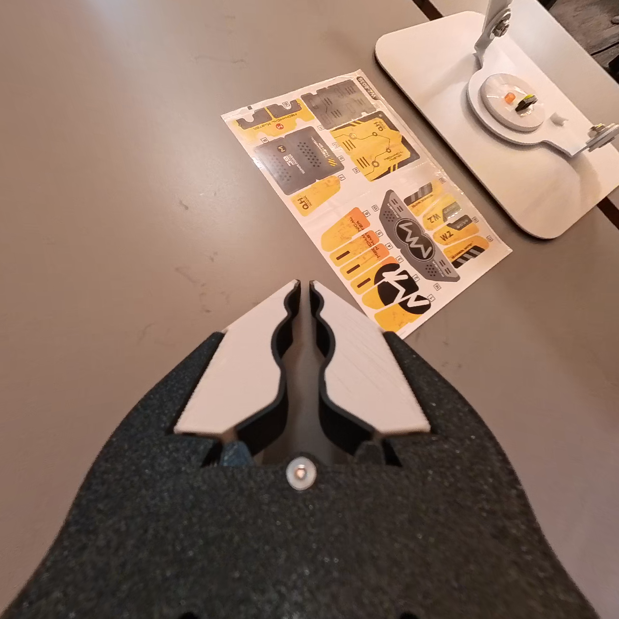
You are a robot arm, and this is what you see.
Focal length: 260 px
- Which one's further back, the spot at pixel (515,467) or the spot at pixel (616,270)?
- The spot at pixel (616,270)
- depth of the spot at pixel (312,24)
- 22.0 centimetres
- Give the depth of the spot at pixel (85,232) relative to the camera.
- 14.1 centimetres
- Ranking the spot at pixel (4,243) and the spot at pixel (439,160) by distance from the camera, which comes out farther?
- The spot at pixel (439,160)
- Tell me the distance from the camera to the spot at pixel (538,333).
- 18.0 centimetres
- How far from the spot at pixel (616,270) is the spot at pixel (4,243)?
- 41.1 centimetres
